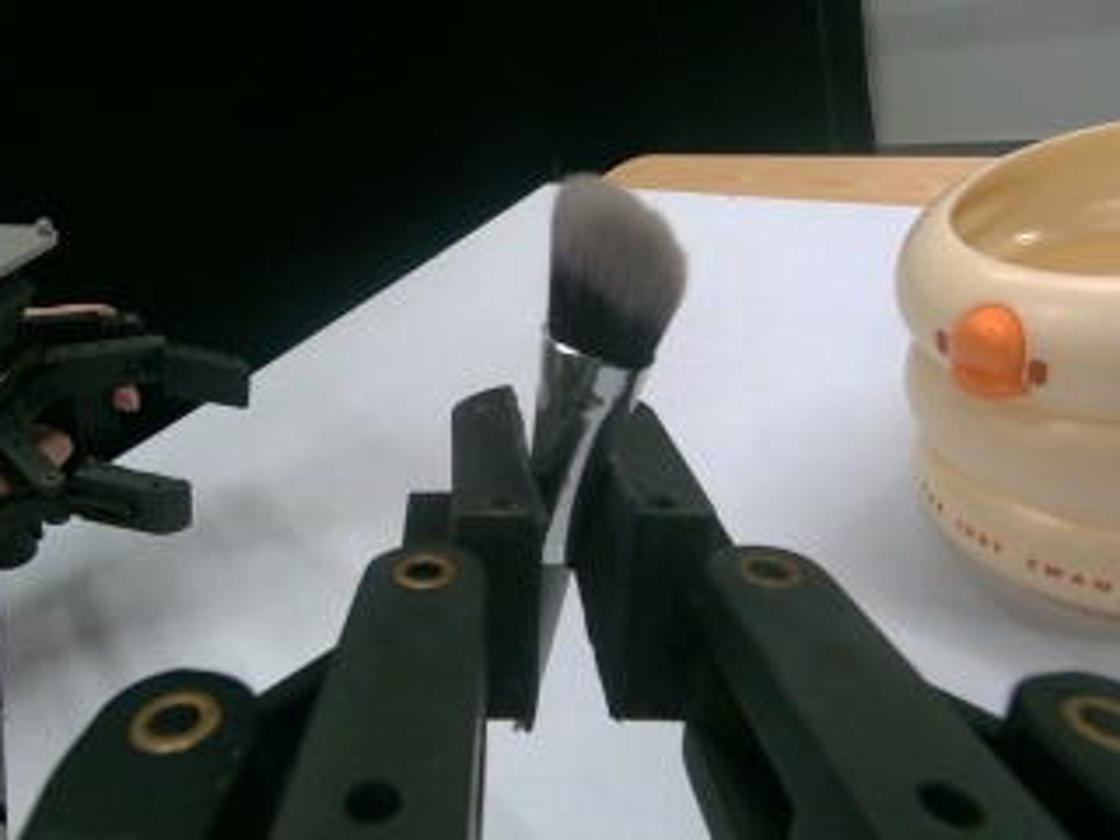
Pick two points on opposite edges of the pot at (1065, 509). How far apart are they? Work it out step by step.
Real size ≈ 12.3 cm
Edge pixels: (1057, 138), (1057, 596)
Apparent size = 596 - 138 = 458 px
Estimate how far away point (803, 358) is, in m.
0.331
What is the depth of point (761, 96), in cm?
132.0
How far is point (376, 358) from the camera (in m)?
0.497
